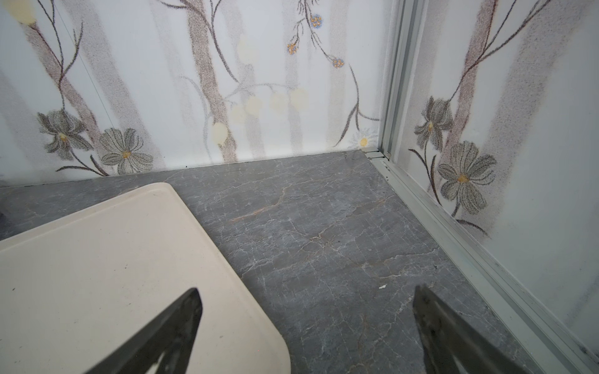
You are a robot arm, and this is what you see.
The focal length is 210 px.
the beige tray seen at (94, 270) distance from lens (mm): 259
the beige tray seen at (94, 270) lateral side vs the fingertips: left
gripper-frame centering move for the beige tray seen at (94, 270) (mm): 259 left, 120 down
